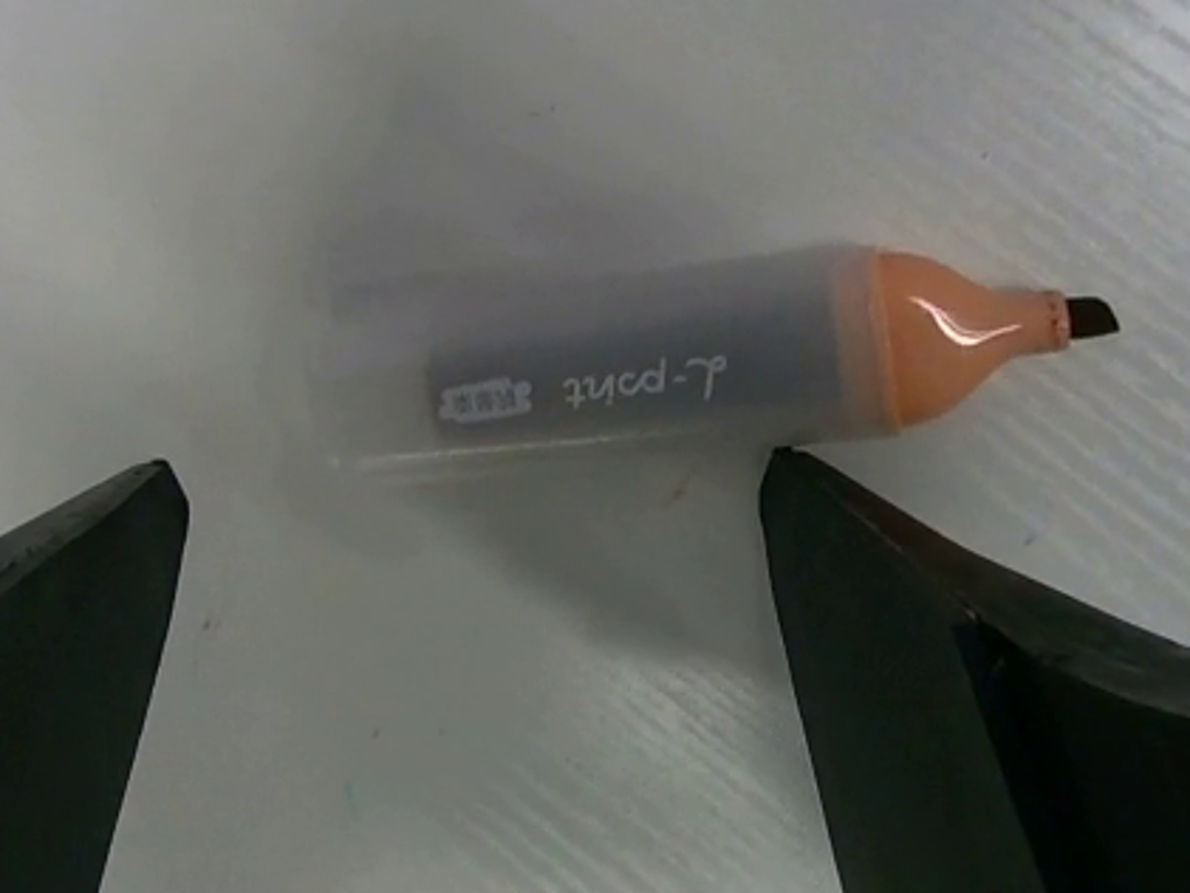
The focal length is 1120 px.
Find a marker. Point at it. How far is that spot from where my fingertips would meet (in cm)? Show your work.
Where the fingertips would meet: at (472, 483), depth ≈ 14.9 cm
Marker: at (823, 343), depth ≈ 14.3 cm
Forward = object depth − fingertip depth = 14.3 − 14.9 = -0.6 cm
Right of the fingertips ≈ 4.5 cm
Down from the fingertips ≈ -1.9 cm
Distance = √(forward² + right² + down²) = √((-0.6)² + 4.5² + (-1.9)²) = 4.9 cm
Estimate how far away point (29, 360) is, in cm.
18.4
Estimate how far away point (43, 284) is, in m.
0.181
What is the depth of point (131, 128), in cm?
17.1
